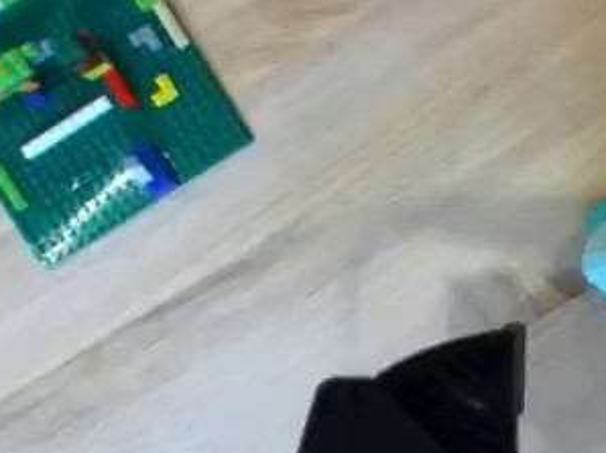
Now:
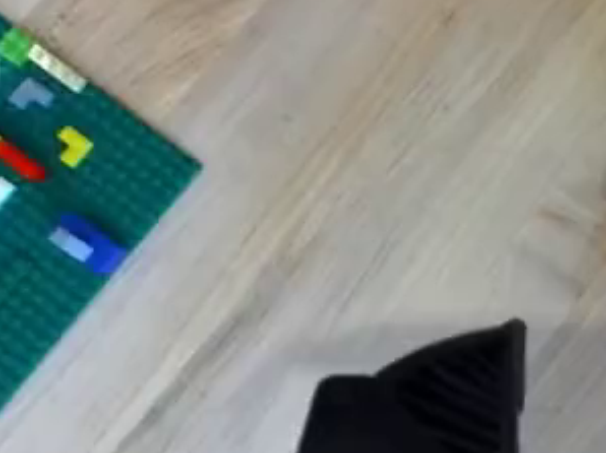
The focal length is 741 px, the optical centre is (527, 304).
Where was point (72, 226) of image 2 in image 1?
[143, 152]
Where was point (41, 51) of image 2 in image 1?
[163, 5]
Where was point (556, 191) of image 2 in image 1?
[509, 259]
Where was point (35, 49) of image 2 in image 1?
[159, 2]
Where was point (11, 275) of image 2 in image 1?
[89, 171]
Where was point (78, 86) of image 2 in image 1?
[182, 43]
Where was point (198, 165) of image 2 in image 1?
[251, 138]
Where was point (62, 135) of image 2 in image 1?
[158, 78]
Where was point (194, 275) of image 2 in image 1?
[220, 220]
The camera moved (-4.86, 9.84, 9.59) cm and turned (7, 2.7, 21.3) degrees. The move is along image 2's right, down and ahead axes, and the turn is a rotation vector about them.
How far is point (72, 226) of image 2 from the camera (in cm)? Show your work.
In image 1: (143, 152)
Lens distortion: small
With the camera's turn undone = (143, 152) rotated by (-7, -2.7, -21.3) degrees = (87, 398)
Shift in y = 398 - 226 = 172 px
Pixels from centre = 398 - 304 = 94 px
Depth = (focal length × move down - pixels from centre × move ahead) / shift = (741 × 9.84 - 94 × 9.59) / 172 = (7291.44 - 901.46) / 172 = 6389.98 / 172 = 37.2 cm
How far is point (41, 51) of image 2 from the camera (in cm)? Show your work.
In image 1: (163, 5)
Lens distortion: small
With the camera's turn undone = (163, 5) rotated by (-7, -2.7, -21.3) degrees = (63, 253)
Shift in y = 253 - 51 = 202 px
Pixels from centre = 253 - 304 = -51 px
Depth = (focal length × move down - pixels from centre × move ahead) / shift = (741 × 9.84 - (-51) × 9.59) / 202 = (7291.44 - (-489.09)) / 202 = 7780.53 / 202 = 38.5 cm
